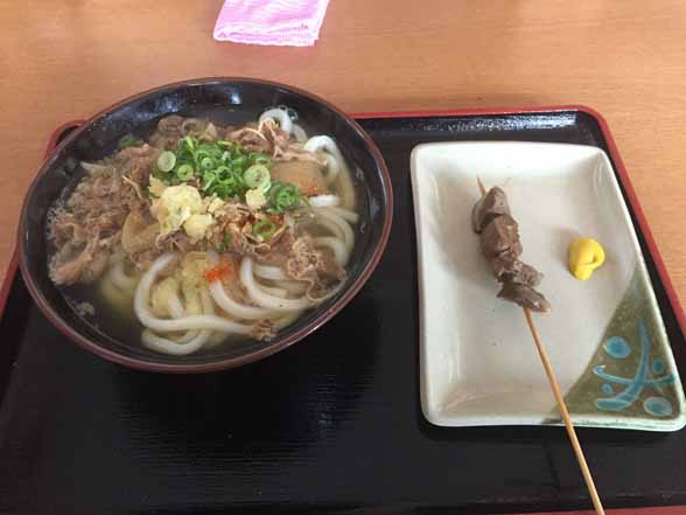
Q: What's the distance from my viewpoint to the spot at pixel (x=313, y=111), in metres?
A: 0.497 m
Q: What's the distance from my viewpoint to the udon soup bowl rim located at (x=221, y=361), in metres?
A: 0.402 m
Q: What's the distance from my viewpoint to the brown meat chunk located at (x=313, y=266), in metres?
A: 0.459 m
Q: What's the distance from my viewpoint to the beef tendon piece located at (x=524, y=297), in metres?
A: 0.451 m
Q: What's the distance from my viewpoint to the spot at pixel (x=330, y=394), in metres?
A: 0.440 m
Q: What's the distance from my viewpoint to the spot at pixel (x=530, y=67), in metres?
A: 0.616 m
